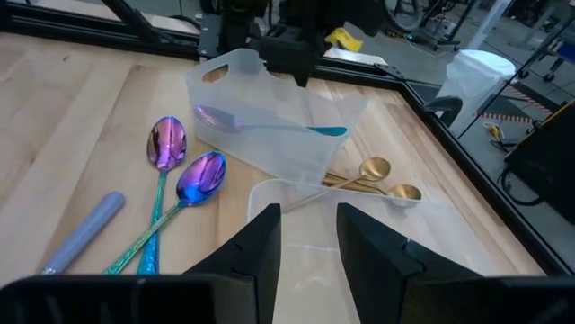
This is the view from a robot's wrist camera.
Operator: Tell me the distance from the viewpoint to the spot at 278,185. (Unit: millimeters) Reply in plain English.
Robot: The spot at 278,185 is at a depth of 346 mm.
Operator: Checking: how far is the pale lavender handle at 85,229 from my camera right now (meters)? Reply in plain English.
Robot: The estimated depth of the pale lavender handle at 85,229 from the camera is 0.248 m.
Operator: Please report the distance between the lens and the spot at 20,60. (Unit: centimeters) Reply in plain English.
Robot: Measured from the camera, the spot at 20,60 is 40.5 cm away.
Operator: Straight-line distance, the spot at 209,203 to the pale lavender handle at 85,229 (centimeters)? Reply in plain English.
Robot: The distance of the spot at 209,203 from the pale lavender handle at 85,229 is about 11.0 cm.
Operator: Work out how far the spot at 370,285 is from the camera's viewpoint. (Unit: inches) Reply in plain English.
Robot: The depth of the spot at 370,285 is 3.1 in.
